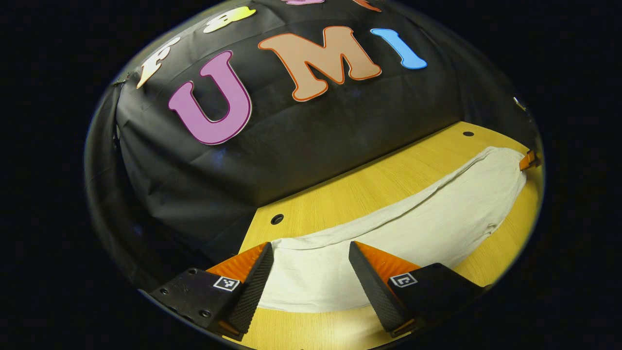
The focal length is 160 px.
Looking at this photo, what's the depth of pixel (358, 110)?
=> Close to 43.9 centimetres.
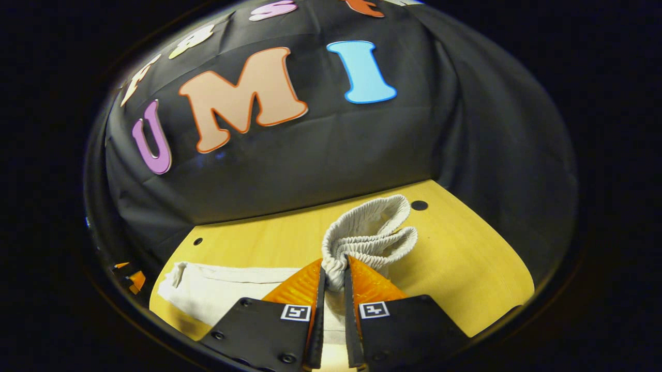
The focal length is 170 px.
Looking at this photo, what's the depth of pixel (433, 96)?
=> Close to 44.8 centimetres.
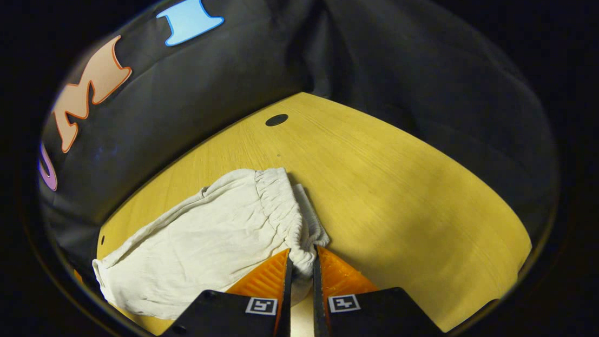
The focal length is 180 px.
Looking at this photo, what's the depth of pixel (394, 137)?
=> Close to 21.9 centimetres.
